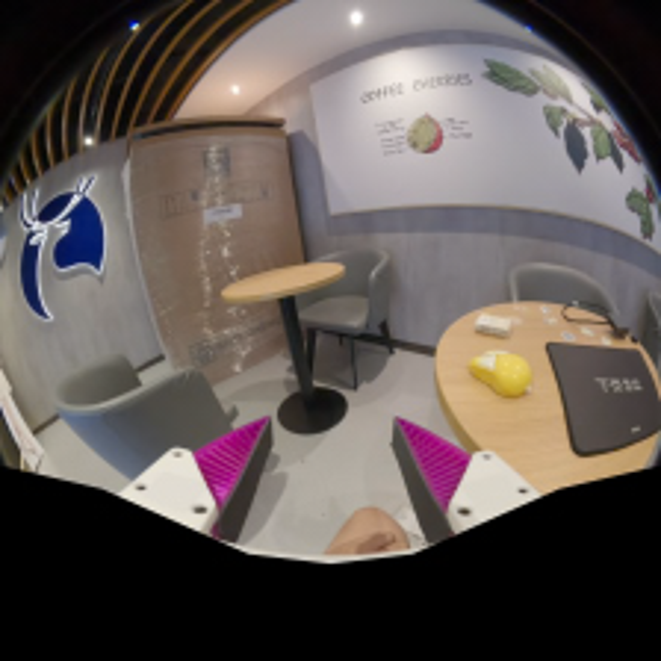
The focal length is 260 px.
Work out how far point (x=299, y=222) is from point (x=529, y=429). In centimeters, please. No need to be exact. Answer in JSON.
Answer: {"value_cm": 215}
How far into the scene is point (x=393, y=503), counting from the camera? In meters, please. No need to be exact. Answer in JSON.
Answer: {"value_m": 0.83}
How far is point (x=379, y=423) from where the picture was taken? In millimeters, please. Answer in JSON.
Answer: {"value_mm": 1278}
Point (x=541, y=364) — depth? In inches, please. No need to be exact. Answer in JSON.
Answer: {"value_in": 11}
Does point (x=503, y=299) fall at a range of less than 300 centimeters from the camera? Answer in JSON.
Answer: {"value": true}
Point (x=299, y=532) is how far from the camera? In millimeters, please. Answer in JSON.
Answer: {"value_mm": 760}
